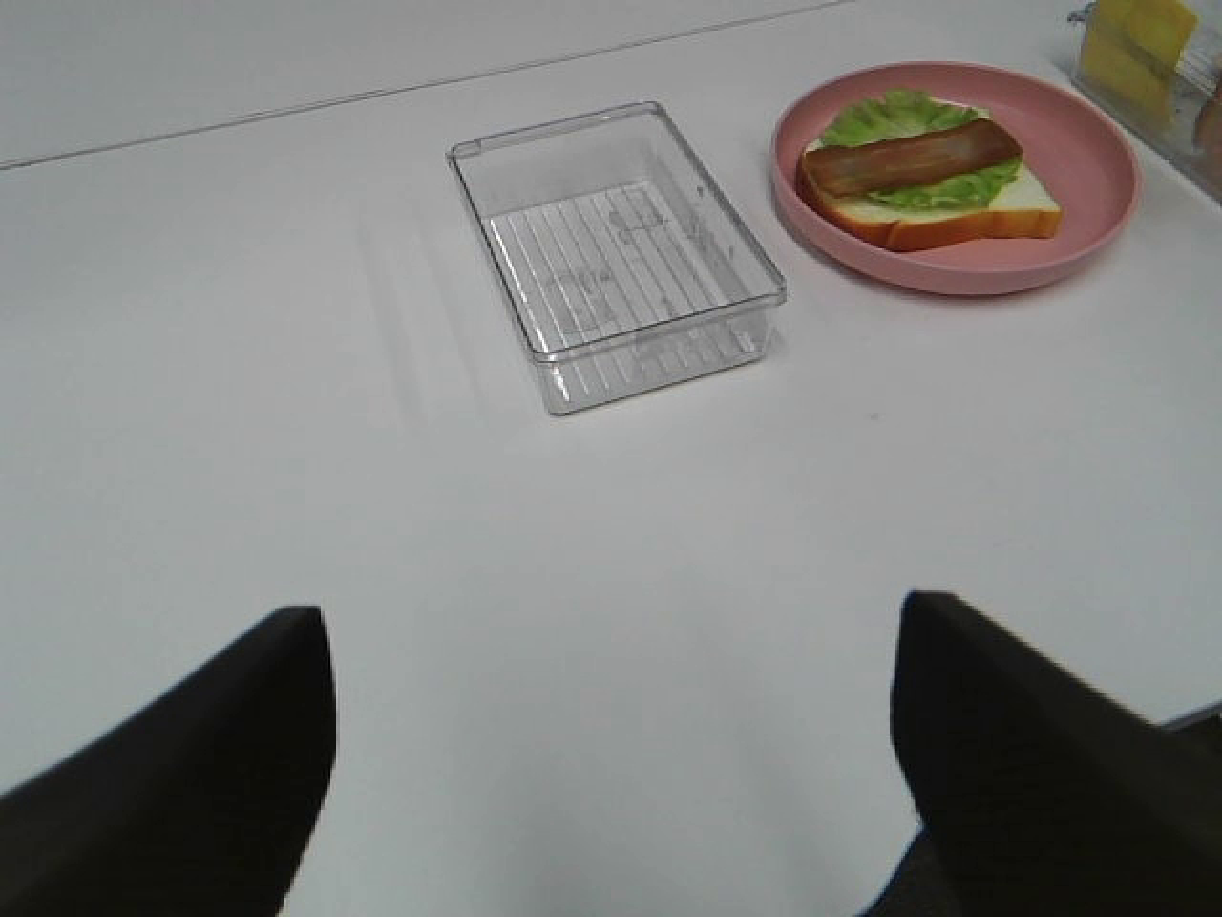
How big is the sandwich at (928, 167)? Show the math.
Physical size ≈ 13.1 cm
Opposite edges: (796, 180), (1022, 159)
Size in pixels = √((1022 - 796)² + (180 - 159)²) = 227 px
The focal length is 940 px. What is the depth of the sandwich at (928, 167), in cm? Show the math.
Distance = focal length × physical size / size in pixels = 940 × 13.1 / 227 = 54.2 cm
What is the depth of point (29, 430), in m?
0.480
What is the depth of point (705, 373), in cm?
49.0
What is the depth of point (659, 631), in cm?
39.4
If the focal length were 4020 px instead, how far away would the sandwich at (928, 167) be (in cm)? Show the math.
Distance = focal length × physical size / size in pixels = 4020 × 13.1 / 227 = 232.0 cm
